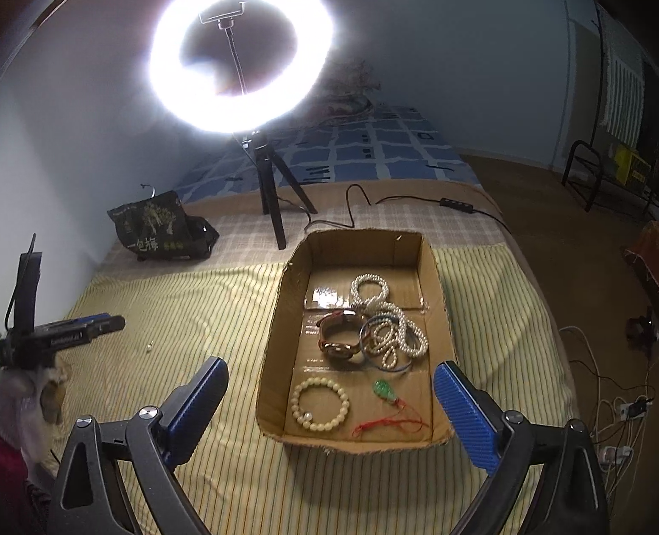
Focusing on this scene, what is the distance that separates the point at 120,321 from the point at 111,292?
11.69 inches

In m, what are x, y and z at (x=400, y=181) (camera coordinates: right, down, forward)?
(0.163, -0.202, 0.567)

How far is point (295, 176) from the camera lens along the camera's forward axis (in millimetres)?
681

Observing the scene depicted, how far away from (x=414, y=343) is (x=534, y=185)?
158.9 centimetres

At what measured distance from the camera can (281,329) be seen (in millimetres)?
273

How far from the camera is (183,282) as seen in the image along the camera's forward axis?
0.41m

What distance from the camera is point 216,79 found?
287mm

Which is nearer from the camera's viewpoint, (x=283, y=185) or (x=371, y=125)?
(x=283, y=185)

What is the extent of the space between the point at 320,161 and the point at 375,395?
26.50 inches

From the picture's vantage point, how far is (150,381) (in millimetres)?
283

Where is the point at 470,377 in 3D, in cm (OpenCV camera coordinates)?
(15.9, 12.1, 24.4)

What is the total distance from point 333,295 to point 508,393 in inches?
10.19

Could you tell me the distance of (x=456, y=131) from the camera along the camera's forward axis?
1388 millimetres

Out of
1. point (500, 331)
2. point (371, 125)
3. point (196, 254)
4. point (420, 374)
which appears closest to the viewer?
point (420, 374)

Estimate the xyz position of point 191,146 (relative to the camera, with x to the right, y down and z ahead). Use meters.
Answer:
(-0.583, -0.528, 0.919)

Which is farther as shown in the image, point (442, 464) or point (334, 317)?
point (334, 317)

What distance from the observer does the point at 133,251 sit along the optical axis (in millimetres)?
464

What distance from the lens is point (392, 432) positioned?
0.22 meters

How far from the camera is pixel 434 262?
29.1 centimetres

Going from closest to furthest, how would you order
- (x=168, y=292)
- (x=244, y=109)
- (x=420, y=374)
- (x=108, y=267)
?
1. (x=420, y=374)
2. (x=244, y=109)
3. (x=168, y=292)
4. (x=108, y=267)

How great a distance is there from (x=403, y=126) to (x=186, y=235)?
3.186 ft

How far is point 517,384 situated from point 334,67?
1.14 meters

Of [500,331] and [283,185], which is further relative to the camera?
[283,185]
